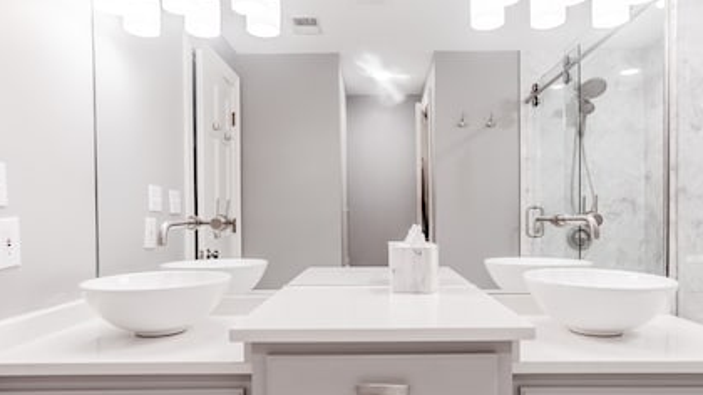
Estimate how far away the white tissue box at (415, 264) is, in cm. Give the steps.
Edge pixels: (411, 243), (411, 293)
Physical size ≈ 14.4 cm
Size in pixels = 293 - 243 = 50 px
Focal length ≈ 480 px
Distance = focal length * physical size / size in pixels = 480 * 14.4 / 50 = 138.2 cm
